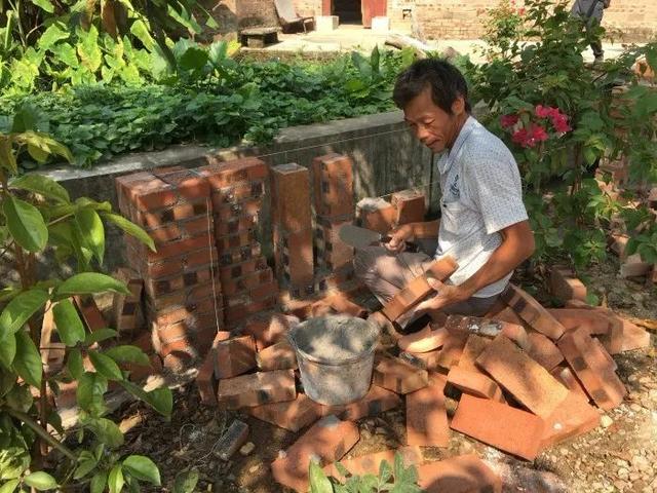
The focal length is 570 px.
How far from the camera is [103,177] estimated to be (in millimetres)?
3354

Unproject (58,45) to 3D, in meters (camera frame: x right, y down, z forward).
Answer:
(-2.97, -2.21, 6.23)

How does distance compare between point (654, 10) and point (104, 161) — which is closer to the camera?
point (104, 161)

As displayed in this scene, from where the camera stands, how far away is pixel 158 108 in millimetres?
4316

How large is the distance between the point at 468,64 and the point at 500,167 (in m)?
1.79

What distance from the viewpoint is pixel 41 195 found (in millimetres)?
1584

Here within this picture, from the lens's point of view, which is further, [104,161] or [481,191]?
[104,161]

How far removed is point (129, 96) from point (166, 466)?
3.63 m

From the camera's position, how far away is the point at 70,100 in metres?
5.17

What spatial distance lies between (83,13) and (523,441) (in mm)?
2520

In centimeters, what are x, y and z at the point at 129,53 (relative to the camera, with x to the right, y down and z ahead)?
(-222, -216, 635)

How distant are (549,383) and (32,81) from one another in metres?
5.67

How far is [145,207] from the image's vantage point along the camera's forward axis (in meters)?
2.84

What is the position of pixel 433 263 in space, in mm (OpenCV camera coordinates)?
(576, 93, 3102)

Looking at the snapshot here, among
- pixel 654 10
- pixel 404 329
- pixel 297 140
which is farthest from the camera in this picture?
pixel 654 10

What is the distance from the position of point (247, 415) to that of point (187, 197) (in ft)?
3.79

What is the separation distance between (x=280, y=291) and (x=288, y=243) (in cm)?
35

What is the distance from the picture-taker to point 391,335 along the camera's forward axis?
3.39 meters

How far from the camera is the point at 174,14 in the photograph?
9.41 ft

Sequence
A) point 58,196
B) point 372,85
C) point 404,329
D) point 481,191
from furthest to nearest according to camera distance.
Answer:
point 372,85 → point 404,329 → point 481,191 → point 58,196

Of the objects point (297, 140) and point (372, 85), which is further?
point (372, 85)

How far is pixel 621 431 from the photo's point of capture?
9.12 ft

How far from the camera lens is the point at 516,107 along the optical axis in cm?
339
